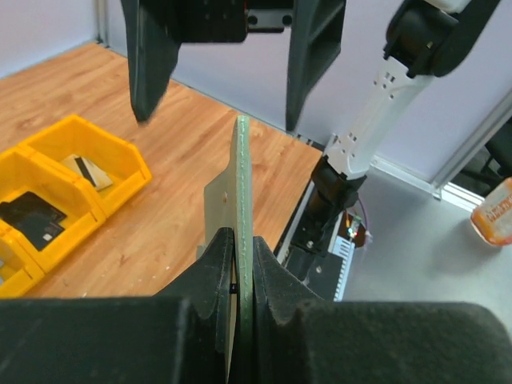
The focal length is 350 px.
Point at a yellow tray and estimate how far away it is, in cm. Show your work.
Position in the image: (74, 138)
Edge pixels: (51, 126), (135, 193)
Size in pixels = sqrt((135 - 51)^2 + (193 - 126)^2) = 107 px
True size ≈ 18.5 cm
Depth = focal length * true size / size in pixels = 350 * 18.5 / 107 = 60.5 cm
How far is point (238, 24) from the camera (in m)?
0.196
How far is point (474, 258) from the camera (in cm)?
74.3
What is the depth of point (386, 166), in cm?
88.8
